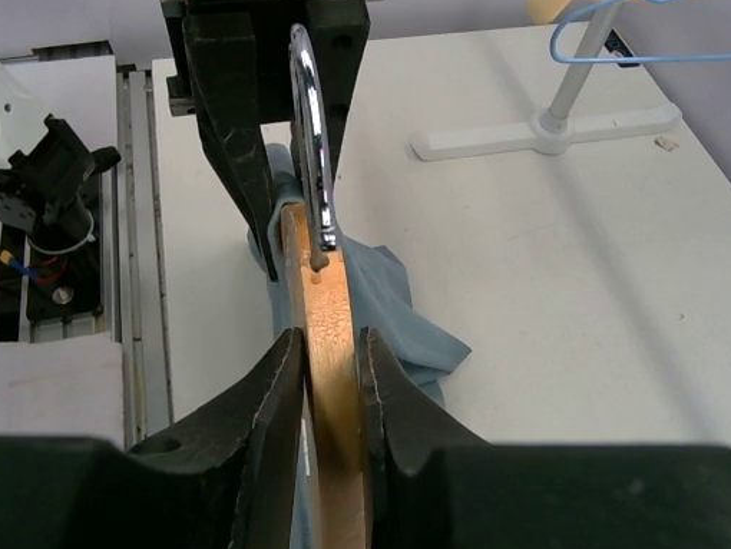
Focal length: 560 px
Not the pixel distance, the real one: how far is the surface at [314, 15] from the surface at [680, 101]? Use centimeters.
About 77.0 centimeters
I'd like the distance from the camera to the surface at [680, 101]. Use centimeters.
About 78.7 centimeters
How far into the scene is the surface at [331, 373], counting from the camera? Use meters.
About 0.125 meters
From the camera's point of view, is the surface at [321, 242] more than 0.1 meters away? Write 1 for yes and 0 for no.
1
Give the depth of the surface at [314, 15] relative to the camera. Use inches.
About 7.4 inches
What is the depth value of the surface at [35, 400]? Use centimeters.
About 50.0 centimeters
